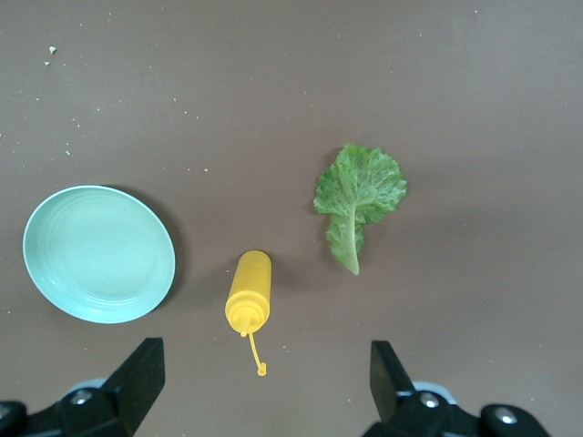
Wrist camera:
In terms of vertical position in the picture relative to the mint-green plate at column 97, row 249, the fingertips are further down.
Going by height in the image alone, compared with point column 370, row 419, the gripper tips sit higher.
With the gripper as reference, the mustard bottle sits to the left.
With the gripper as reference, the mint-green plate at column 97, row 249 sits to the left.
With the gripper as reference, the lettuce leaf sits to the right.
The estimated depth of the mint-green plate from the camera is 487 mm.
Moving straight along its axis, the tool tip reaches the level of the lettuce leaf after 313 mm.
